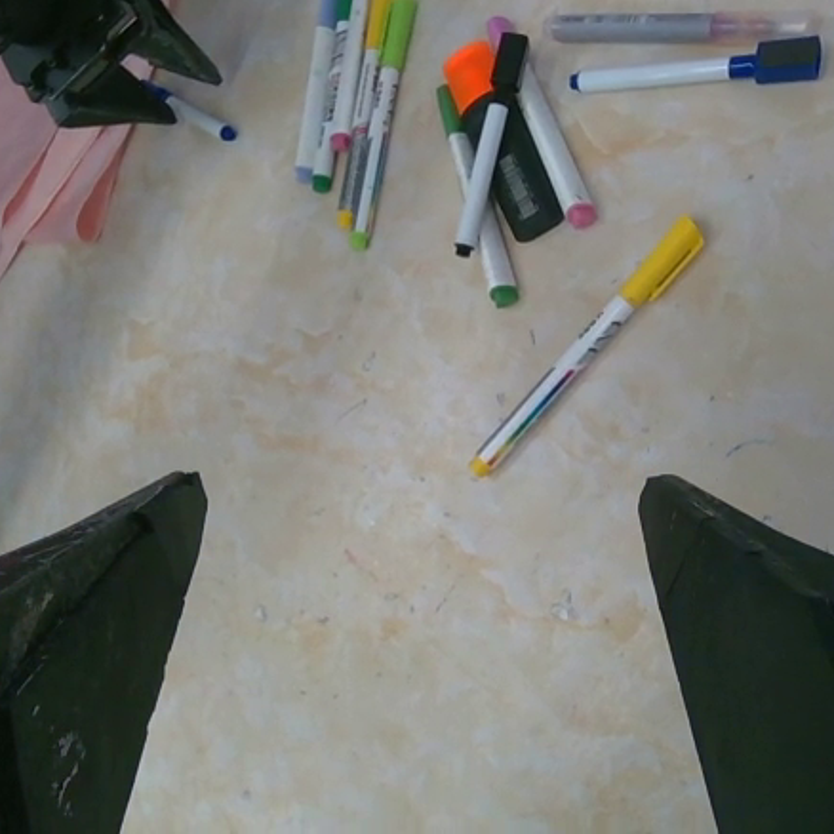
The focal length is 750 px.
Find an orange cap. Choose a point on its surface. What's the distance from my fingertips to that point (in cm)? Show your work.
Where the fingertips would meet: at (424, 484), depth ≈ 14.9 cm
Orange cap: at (467, 71), depth ≈ 36.3 cm
Ahead = object depth − fingertip depth = 36.3 − 14.9 = 21.4 cm
Right of the fingertips ≈ 1.5 cm
Down from the fingertips ≈ -17.2 cm
Total distance = √(ahead² + right² + down²) = √(21.4² + 1.5² + (-17.2)²) = 27.5 cm
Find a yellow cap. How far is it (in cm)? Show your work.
Position in the image: (678, 248)
Edges: (631, 302), (695, 227)
Span in pixels = √((695 − 631)² + (302 − 227)²) = 99 px
True span ≈ 3.9 cm
Distance = focal length × true span ÷ span in pixels = 750 × 3.9 ÷ 99 = 29.5 cm
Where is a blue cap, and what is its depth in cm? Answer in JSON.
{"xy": [326, 14], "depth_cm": 43.0}
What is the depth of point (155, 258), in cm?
49.2
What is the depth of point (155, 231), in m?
0.496
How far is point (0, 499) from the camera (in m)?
0.540
